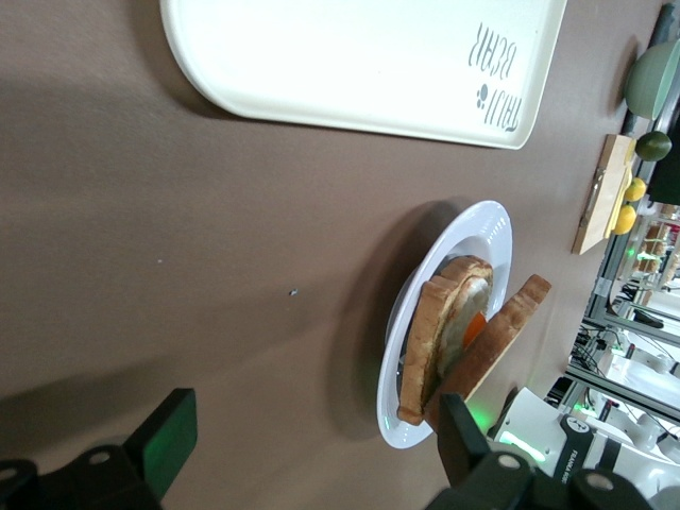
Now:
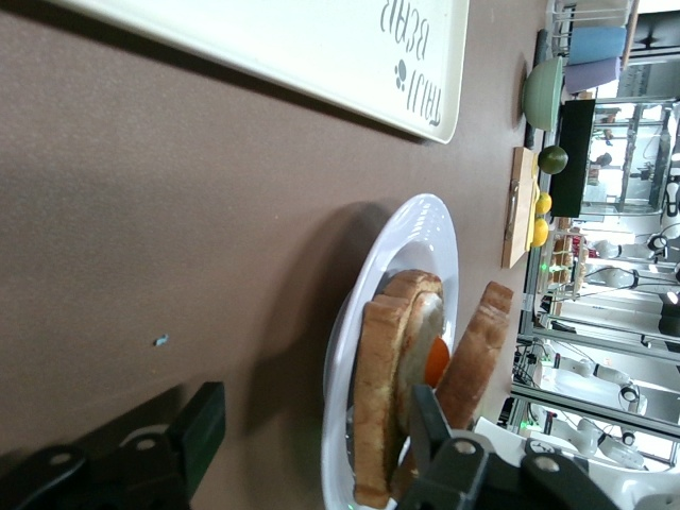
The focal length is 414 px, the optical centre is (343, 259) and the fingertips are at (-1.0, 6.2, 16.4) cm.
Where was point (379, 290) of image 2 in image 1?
[437, 271]
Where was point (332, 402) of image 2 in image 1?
[391, 346]
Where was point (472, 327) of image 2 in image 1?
[502, 310]
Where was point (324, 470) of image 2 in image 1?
[379, 393]
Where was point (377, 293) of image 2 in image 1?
[435, 274]
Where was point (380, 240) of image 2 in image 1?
[441, 239]
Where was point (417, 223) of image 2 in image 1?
[477, 222]
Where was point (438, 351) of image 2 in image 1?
[477, 322]
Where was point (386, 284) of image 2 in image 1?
[444, 266]
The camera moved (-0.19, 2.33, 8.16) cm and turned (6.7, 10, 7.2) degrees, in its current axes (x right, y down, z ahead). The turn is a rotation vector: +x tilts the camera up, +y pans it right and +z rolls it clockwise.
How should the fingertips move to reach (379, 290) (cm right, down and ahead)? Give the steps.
In image 1: (437, 271)
Lens distortion: small
Without the rotation = (437, 271) rotated by (-6.7, -10, -7.2) degrees = (368, 312)
Shift in y = 312 − 290 = 22 px
Pixels from centre = 312 − 259 = 53 px
Depth = (focal length × move down − pixels from centre × move ahead) ÷ shift = (414 × 2.33 − 53 × 8.16) ÷ 22 = (964.62 − 432.48) ÷ 22 = 532.14 ÷ 22 = 24.2 cm
Right of the camera = (x − centre x) × depth ÷ focal length = (379 − 343) × 24.2 ÷ 414 = 2.1 cm
Down from the camera = (y − centre y) × depth ÷ focal length = (290 − 259) × 24.2 ÷ 414 = 1.8 cm
Offset = (right, down, depth) − fingertips = (2.1, 1.8, 24.2) − (-1.0, 6.2, 16.4) = (3.1, -4.4, 7.8) cm
Would the fingertips close on that exact spot? no
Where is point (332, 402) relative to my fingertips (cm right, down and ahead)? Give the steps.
In image 1: (391, 346)
Lens distortion: small
Without the rotation = (391, 346) rotated by (-6.7, -10, -7.2) degrees = (333, 395)
Shift in y = 395 − 402 = -7 px, too small to triangulate
Depth by eye ≈ 18.4 cm
Right of the camera = (x − centre x) × depth ÷ focal length = (332 − 343) × 18.4 ÷ 414 = -0.5 cm
Down from the camera = (y − centre y) × depth ÷ focal length = (402 − 259) × 18.4 ÷ 414 = 6.4 cm
Offset = (right, down, depth) − fingertips = (-0.5, 6.4, 18.4) − (-1.0, 6.2, 16.4) = (0.5, 0.2, 2.0) cm
Would the fingertips close on that exact spot? no
